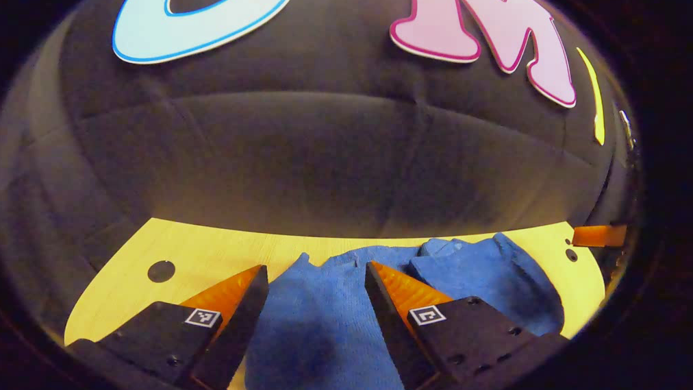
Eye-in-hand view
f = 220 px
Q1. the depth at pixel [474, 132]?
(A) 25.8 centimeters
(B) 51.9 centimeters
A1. (A) 25.8 centimeters

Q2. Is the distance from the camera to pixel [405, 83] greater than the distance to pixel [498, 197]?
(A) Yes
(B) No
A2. (B) No

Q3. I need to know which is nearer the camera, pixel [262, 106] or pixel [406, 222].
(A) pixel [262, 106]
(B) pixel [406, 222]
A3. (A) pixel [262, 106]

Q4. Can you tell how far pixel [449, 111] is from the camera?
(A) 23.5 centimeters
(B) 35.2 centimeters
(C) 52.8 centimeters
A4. (A) 23.5 centimeters

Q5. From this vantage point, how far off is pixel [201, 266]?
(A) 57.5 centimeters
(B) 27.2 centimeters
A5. (B) 27.2 centimeters

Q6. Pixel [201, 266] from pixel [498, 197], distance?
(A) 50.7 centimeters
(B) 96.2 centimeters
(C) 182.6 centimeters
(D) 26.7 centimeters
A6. (A) 50.7 centimeters

